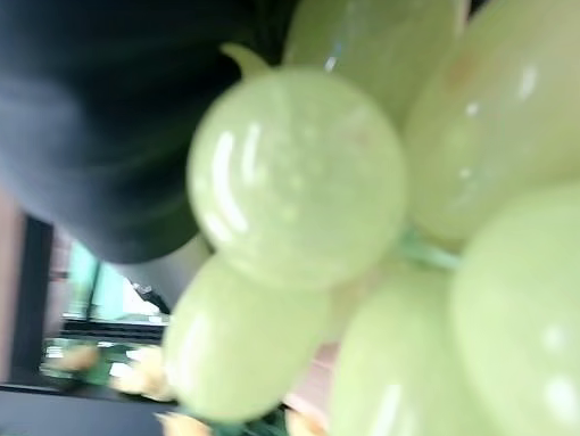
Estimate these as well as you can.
the camera and pixel (464, 19) less than 90 millimetres apart?
A: No B: Yes
-> B
Does pixel (175, 194) fall at a range of less than 100 millimetres from the camera?
A: No B: Yes
-> B
Compare pixel (198, 265) with pixel (428, 232): which one is closer to the camera?
A: pixel (198, 265) B: pixel (428, 232)
-> B
